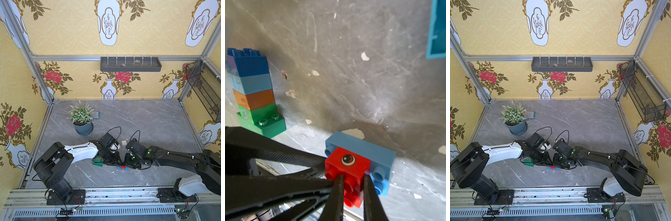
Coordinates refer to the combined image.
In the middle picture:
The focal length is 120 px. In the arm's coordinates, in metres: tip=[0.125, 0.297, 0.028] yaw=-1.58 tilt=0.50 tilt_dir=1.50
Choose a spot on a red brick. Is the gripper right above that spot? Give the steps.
Red brick: pixel (358, 166)
Where the gripper would land: (351, 182)
Error right in the picture ≈ 0.004 m
Error up in the picture ≈ 0.015 m
Picture right, in the arm's axes = (cos(yaw), sin(yaw)) = (cos(-1.58), sin(-1.58)) = (-0.009, -1.000)
Picture up, in the arm's axes = (-sin(yaw), cos(yaw)) = (1.000, -0.009)
Move = error right × picture right + error up × picture up = 0.004 × (-0.009, -1.000) + 0.015 × (1.000, -0.009) = (0.015, -0.004) m
Goal = tip + move = (0.125, 0.297) + (0.015, -0.004) = (0.140, 0.293) m
Distance to move = √(0.015² + (-0.004)²) = 0.016 m
Lined up (within 0.02 m)? 0.016 < 0.02, so yes
